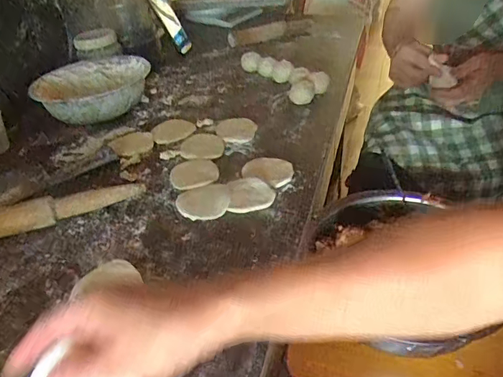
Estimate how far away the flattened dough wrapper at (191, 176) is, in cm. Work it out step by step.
Edge pixels: (169, 180), (218, 168)
True size ≈ 7.4 cm
Size in pixels = √((218 - 169)² + (180 - 168)²) = 50 px
Focal length ≈ 460 px
Depth = focal length × true size / size in pixels = 460 × 7.4 / 50 = 68.1 cm
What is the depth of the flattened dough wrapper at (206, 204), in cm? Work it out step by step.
Edge pixels: (177, 209), (230, 196)
True size ≈ 7.3 cm
Size in pixels = √((230 - 177)² + (209 - 196)²) = 55 px
Depth = focal length × true size / size in pixels = 460 × 7.3 / 55 = 61.1 cm
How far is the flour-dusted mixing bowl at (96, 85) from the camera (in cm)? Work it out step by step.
Edge pixels: (28, 88), (150, 71)
True size ≈ 23.7 cm
Size in pixels = √((150 - 28)² + (88 - 71)²) = 123 px
Depth = focal length × true size / size in pixels = 460 × 23.7 / 123 = 88.6 cm
